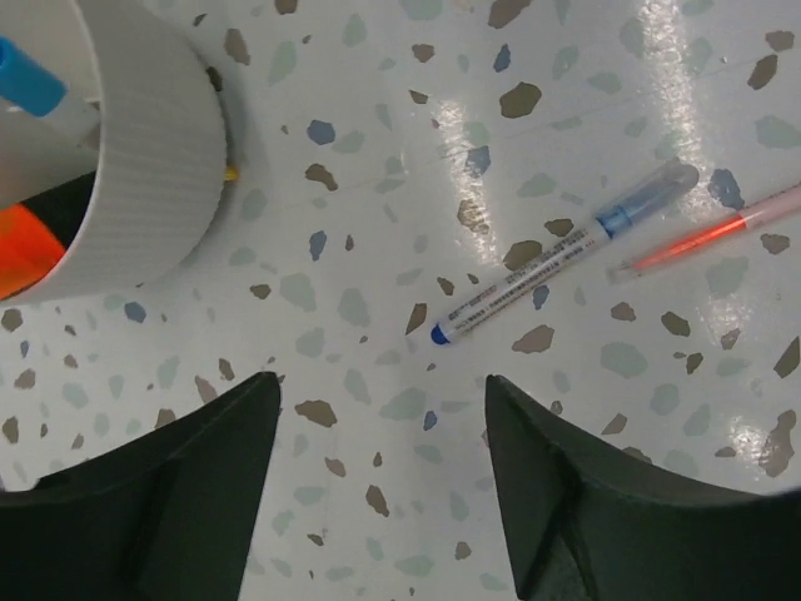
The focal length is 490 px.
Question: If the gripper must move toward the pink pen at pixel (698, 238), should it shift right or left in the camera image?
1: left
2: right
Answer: 2

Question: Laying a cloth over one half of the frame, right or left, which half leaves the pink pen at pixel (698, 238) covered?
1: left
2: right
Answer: 2

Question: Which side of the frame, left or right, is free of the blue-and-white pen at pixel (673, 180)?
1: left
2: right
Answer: 1

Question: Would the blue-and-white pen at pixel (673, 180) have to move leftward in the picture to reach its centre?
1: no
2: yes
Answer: 2

